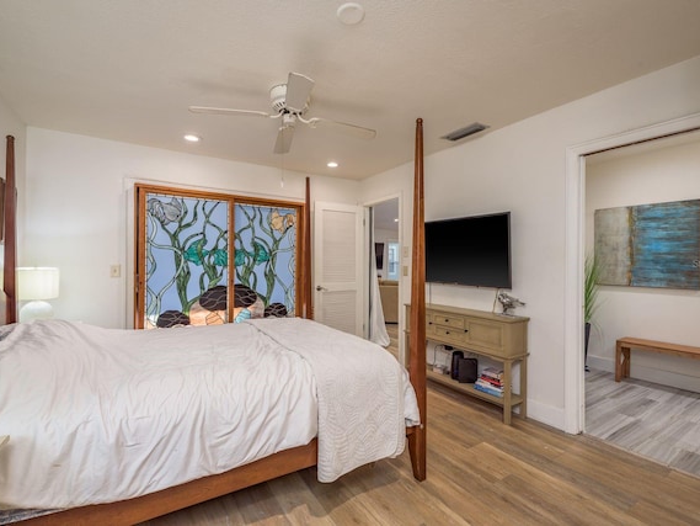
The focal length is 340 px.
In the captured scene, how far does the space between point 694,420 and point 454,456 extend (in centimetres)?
212

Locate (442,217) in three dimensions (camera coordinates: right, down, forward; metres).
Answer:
(0.99, -0.49, 3.64)

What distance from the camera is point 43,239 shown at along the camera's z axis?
120 inches

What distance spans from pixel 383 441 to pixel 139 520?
3.79 ft

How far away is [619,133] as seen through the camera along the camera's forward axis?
7.61 feet

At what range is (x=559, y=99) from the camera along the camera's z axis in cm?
250

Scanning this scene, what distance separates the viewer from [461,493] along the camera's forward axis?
1.88 meters

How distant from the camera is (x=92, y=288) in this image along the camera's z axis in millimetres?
3216

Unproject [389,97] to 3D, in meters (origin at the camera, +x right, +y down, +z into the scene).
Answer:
(0.28, -1.20, 2.45)

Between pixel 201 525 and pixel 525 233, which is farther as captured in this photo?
pixel 525 233

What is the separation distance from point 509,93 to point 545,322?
1.78m

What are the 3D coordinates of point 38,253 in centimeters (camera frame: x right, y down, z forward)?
(-284, -9, 302)

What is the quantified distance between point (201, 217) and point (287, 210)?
1.08m

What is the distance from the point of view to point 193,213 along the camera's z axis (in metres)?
3.76

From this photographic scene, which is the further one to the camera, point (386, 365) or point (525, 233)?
point (525, 233)

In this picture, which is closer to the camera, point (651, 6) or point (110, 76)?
point (651, 6)

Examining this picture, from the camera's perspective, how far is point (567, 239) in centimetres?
258

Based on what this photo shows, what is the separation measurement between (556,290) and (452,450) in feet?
4.79

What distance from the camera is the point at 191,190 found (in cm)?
370

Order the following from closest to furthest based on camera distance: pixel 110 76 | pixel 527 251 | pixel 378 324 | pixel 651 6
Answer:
pixel 651 6 → pixel 110 76 → pixel 527 251 → pixel 378 324

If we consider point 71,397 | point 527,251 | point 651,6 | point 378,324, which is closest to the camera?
point 71,397

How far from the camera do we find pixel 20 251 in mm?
2910

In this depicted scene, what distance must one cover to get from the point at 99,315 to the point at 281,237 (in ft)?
6.86
